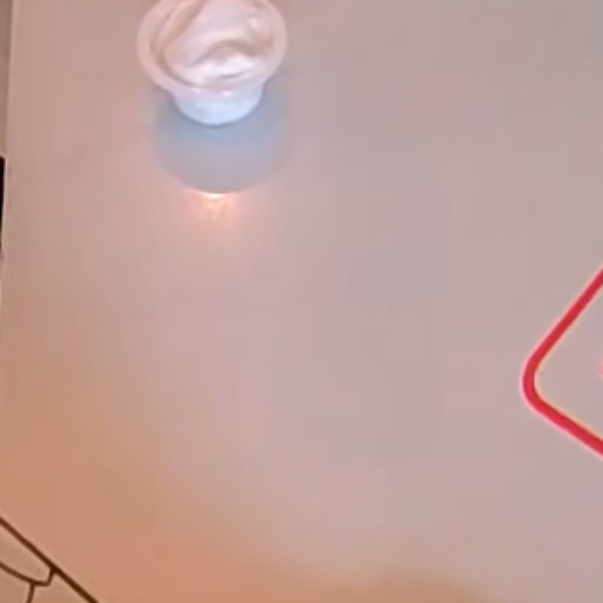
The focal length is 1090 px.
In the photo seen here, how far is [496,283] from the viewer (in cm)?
38.1

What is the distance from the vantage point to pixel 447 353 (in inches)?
14.67

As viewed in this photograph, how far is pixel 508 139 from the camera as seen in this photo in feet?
1.33

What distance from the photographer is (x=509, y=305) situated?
37.7cm

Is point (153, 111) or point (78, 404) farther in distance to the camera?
point (153, 111)

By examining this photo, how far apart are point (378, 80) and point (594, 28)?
9.0cm

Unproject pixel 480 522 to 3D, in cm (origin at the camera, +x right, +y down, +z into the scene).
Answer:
(5.6, 7.0, 34.4)

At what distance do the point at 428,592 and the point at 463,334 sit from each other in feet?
0.29

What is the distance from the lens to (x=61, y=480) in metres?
0.35

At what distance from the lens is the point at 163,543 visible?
13.50 inches

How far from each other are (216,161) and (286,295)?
63mm

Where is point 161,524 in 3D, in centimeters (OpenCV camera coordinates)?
(-4.5, 7.1, 34.7)

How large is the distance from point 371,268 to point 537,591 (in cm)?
12.4

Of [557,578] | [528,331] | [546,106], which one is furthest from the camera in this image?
[546,106]

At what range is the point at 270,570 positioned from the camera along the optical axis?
1.108 ft

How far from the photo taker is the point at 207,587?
0.33 metres

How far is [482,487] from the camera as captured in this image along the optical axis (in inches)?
13.81

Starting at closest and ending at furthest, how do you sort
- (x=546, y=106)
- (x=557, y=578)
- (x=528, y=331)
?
(x=557, y=578) < (x=528, y=331) < (x=546, y=106)

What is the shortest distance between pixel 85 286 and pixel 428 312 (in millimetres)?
123

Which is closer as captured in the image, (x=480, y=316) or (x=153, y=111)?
(x=480, y=316)

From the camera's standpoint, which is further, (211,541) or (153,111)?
(153,111)

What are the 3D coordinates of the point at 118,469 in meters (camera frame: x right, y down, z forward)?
(-0.060, 0.055, 0.356)

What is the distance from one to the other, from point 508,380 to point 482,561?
0.204 feet
